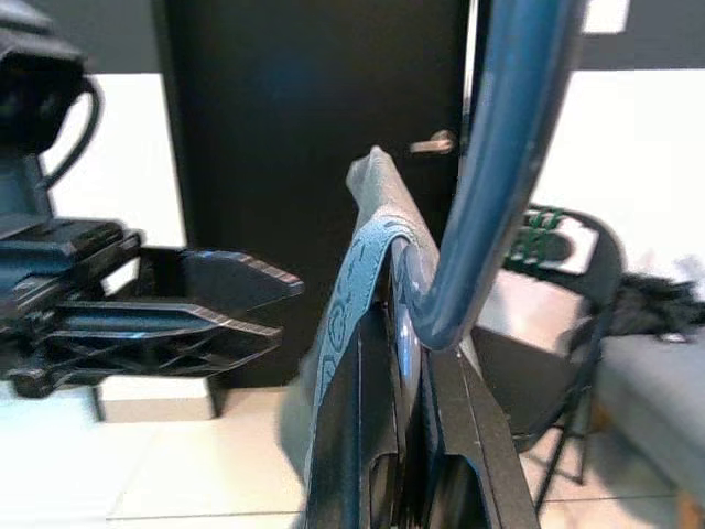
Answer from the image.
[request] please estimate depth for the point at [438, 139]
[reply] Roughly 1089 mm
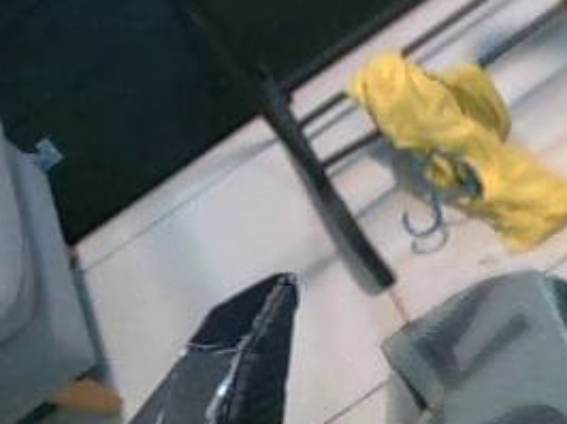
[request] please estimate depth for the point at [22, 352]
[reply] Roughly 1018 mm
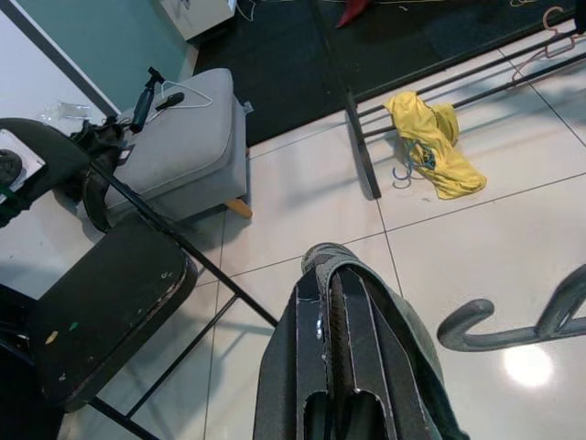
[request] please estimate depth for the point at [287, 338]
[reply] Roughly 77 mm
